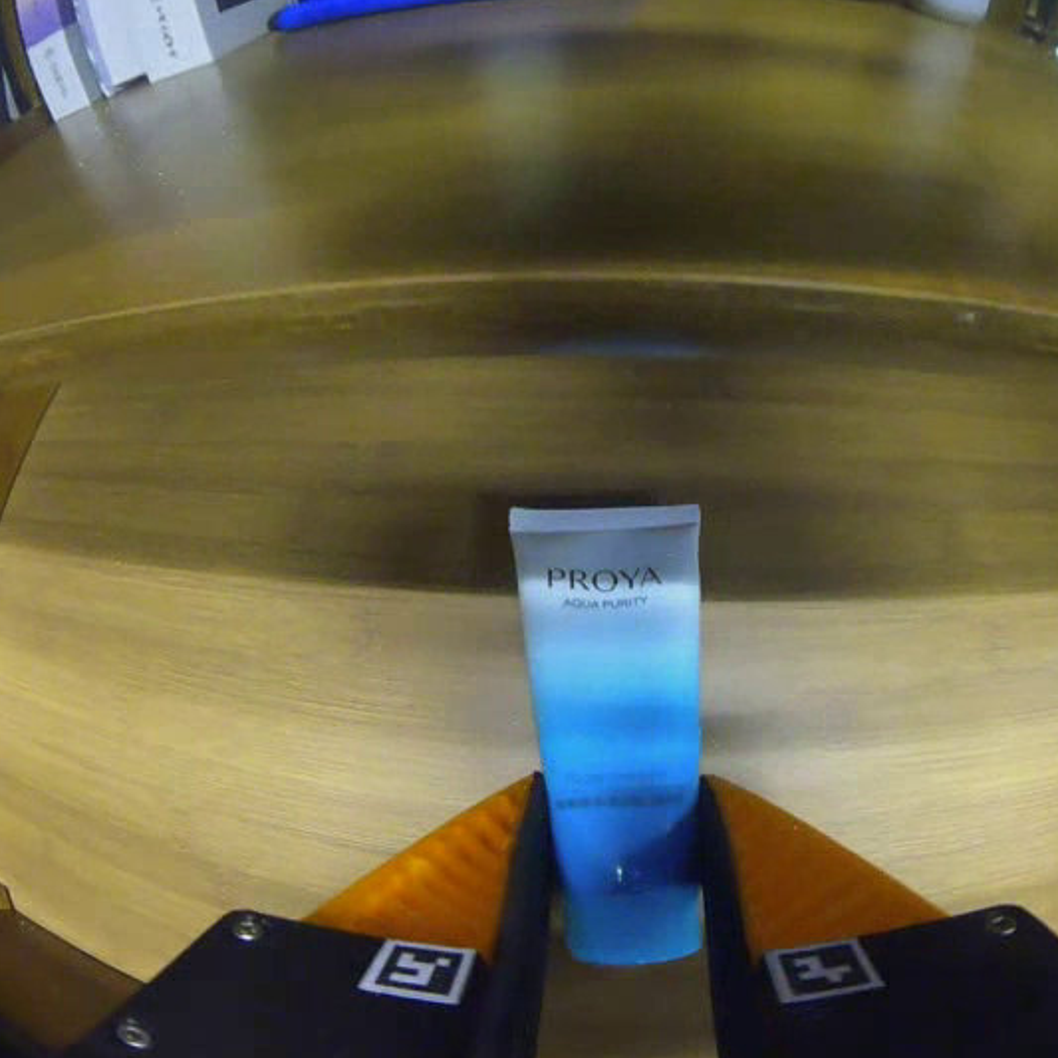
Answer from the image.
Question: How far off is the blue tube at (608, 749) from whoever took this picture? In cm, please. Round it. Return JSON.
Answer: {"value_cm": 12}

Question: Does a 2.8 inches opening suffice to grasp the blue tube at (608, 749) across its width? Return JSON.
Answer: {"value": true}

